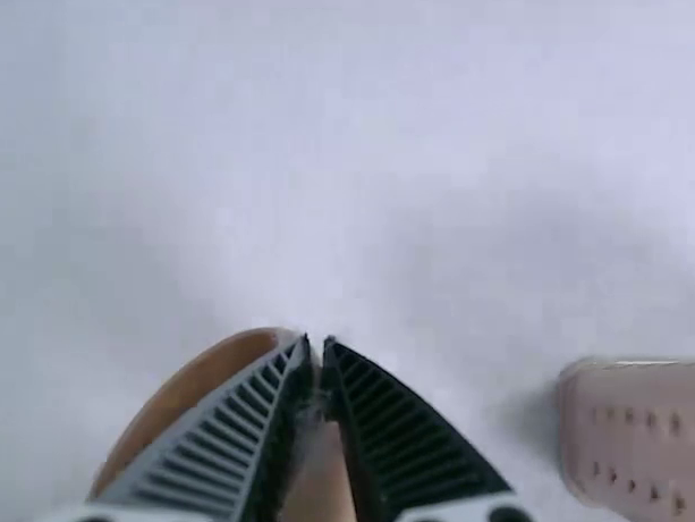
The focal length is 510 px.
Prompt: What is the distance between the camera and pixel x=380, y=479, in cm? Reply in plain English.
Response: Along the camera's viewing axis, pixel x=380, y=479 is 8.9 centimetres out.

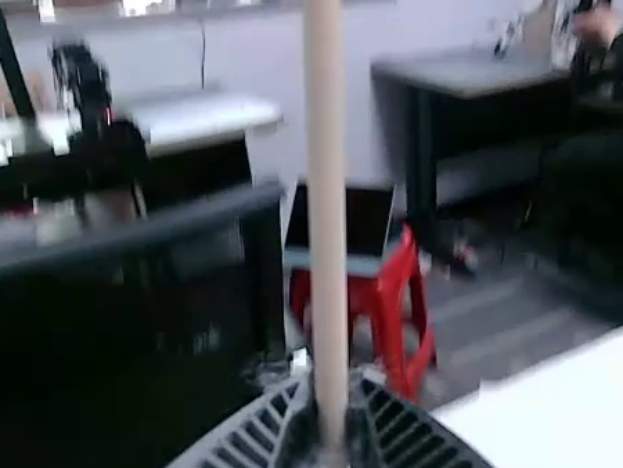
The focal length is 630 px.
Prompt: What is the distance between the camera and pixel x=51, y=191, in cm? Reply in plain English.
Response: Along the camera's viewing axis, pixel x=51, y=191 is 99.1 centimetres out.

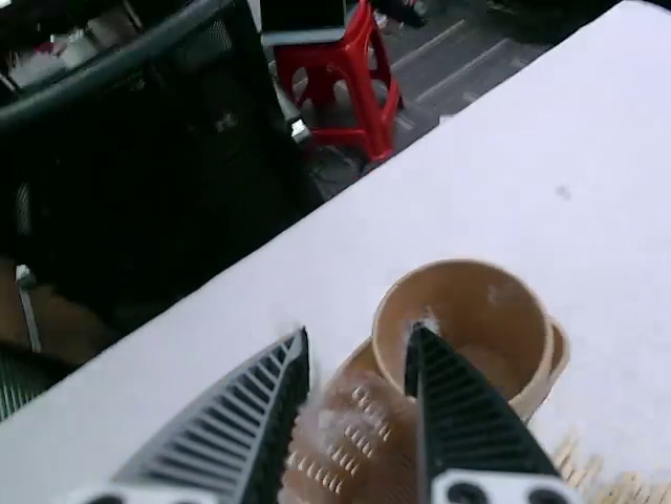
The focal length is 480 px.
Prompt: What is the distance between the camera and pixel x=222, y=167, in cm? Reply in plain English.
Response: Along the camera's viewing axis, pixel x=222, y=167 is 64.2 centimetres out.

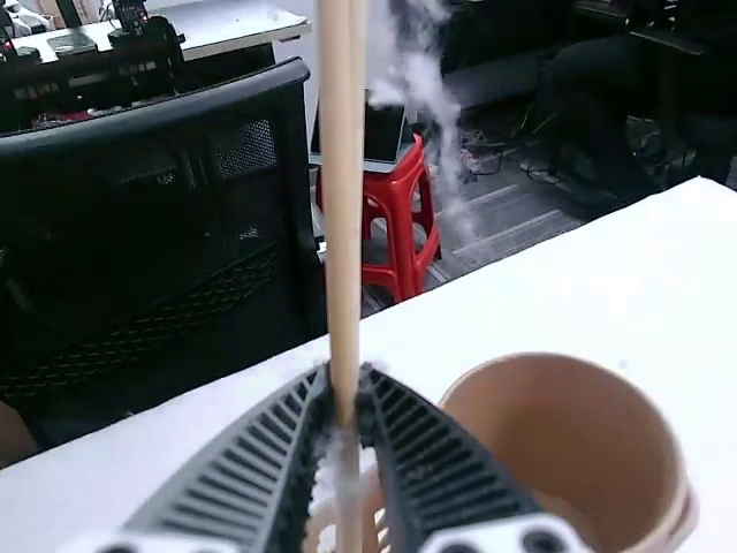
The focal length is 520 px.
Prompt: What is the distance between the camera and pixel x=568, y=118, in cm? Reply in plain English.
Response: Along the camera's viewing axis, pixel x=568, y=118 is 144.9 centimetres out.

